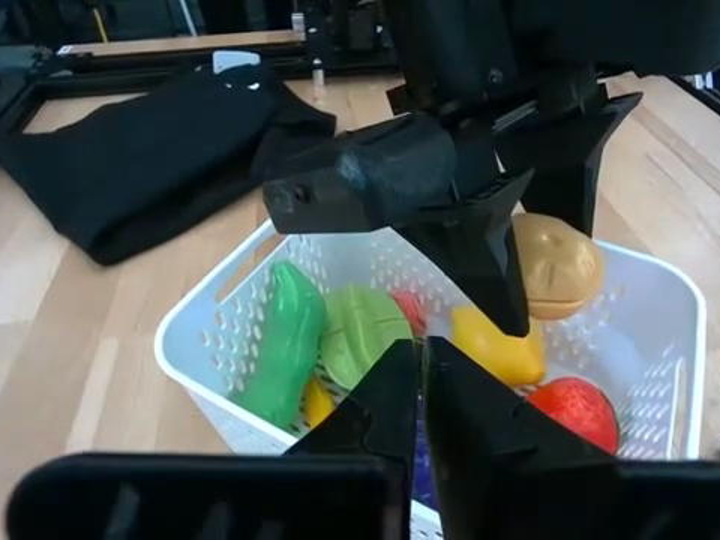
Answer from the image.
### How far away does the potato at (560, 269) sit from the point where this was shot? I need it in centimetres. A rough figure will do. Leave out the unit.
18

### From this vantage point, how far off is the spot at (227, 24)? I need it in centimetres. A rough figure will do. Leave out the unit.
85

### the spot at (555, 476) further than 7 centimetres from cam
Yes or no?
No.

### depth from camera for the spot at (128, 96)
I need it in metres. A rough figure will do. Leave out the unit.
0.56

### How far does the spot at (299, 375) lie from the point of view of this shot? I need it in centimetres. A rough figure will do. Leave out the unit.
23

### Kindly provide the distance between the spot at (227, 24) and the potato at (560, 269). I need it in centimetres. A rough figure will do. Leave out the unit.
85

